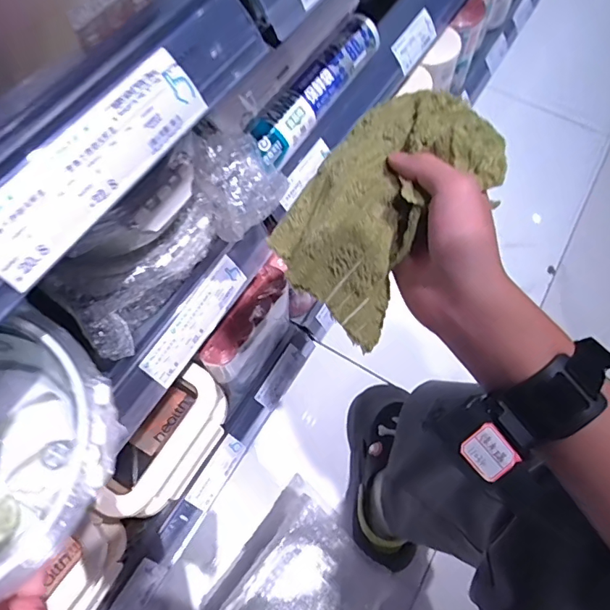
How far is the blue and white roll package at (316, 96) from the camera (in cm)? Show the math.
Edges: (371, 20), (260, 153)
Actual size ≈ 18.1 cm
Size in the image = √((371 - 260)² + (153 - 20)²) = 173 px
Focal length ≈ 470 px
Depth = focal length · actual size / size in the image = 470 · 18.1 / 173 = 49.2 cm
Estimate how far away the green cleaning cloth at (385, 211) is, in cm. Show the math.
Edges: (463, 100), (310, 296)
Actual size ≈ 16.6 cm
Size in the image = √((463 - 310)² + (296 - 100)²) = 249 px
Depth = focal length · actual size / size in the image = 470 · 16.6 / 249 = 31.3 cm
